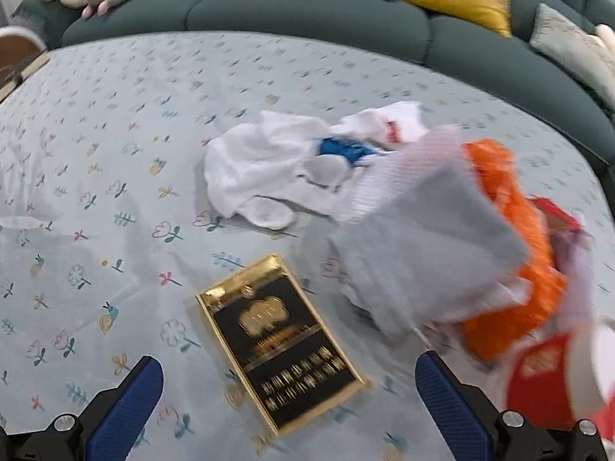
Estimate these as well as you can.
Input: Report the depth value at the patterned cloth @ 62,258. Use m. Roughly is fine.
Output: 0.20 metres, roughly.
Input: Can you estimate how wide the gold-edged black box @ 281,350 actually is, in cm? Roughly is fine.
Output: I'd put it at 5 centimetres.
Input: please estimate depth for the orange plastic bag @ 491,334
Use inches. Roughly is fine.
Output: Close to 6 inches.
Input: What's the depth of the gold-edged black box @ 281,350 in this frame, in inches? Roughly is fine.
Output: I'd estimate 6 inches.
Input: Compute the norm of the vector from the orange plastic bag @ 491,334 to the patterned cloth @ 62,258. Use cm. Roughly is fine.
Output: Just about 31 centimetres.
